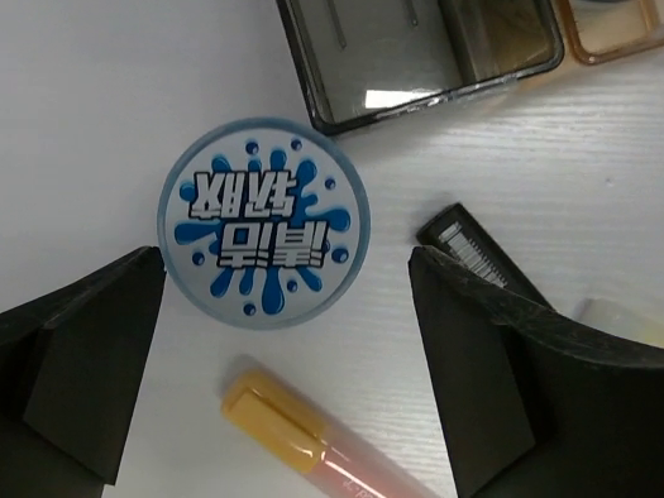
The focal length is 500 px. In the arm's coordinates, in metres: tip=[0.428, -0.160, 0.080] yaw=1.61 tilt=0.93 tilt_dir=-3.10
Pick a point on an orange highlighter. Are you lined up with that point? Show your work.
Orange highlighter: at (335, 460)
Going straight down, the gripper lands at: (285, 255)
Gap right in the picture: about 0.016 m
Gap up in the picture: about -0.091 m
Picture right, in the arm's axes = (cos(yaw), sin(yaw)) = (cos(1.61), sin(1.61)) = (-0.039, 0.999)
Picture up, in the arm's axes = (-sin(yaw), cos(yaw)) = (-0.999, -0.039)
Move = gap right * picture right + gap up * picture up = 0.016 * (-0.039, 0.999) + (-0.091) * (-0.999, -0.039) = (0.090, 0.020) m
Goal = tip + move = (0.428, -0.160) + (0.090, 0.020) = (0.518, -0.140) m
Length of the move = sqrt(0.090^2 + 0.020^2) = 0.092 m
Lined up (within 0.02 m)? 0.092 >= 0.02, so no
